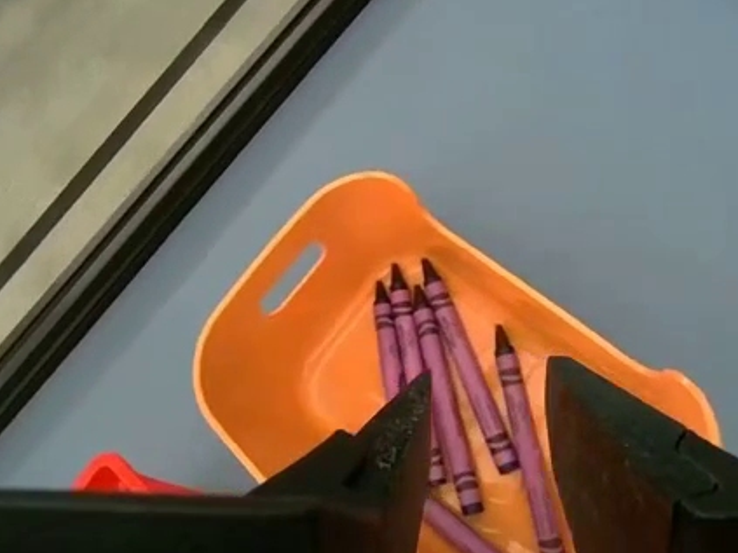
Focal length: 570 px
The direct distance between the orange tray at (313, 346) and the spot at (527, 204) works out to 0.11 m.
From the lens, the spot at (103, 161) is about 1.62 m away.
Of the spot at (63, 51) and the orange tray at (313, 346), the camera is farther from the spot at (63, 51).
The estimated depth of the spot at (246, 238) from the camera is 0.29 m.
The camera depth at the spot at (398, 266) is 0.24 m.
The spot at (398, 266) and the spot at (451, 499) sit about 0.10 m from each other.
